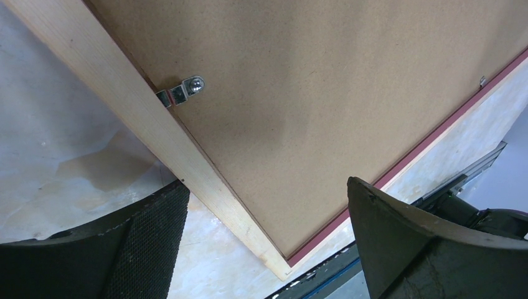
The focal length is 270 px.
In the gripper's forward direction, the gap from the tips to the small metal clip at x=175, y=96 measures eleven millimetres.
Relative to the jaws, the side-to-side position of the small metal clip at x=175, y=96 is forty millimetres left.
